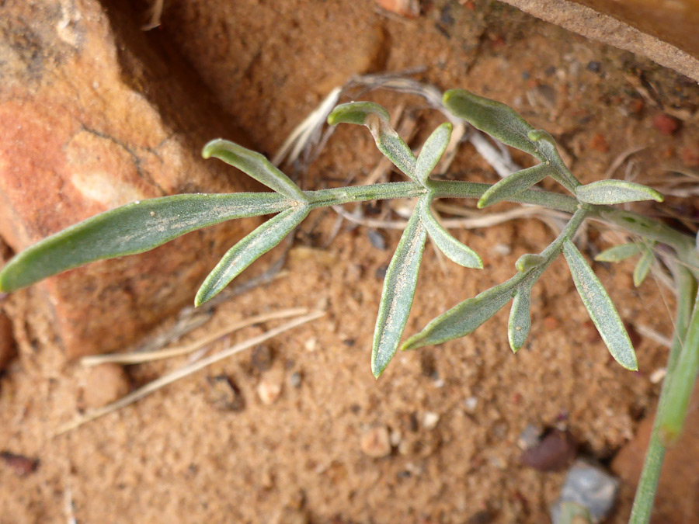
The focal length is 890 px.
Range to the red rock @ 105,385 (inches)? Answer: 4.2 in
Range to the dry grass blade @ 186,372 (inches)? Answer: 4.3 in
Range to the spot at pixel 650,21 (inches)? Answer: 3.3 in
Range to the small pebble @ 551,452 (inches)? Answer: 4.1 in
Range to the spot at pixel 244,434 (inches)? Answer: 4.2 in
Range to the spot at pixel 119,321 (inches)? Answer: 4.2 in
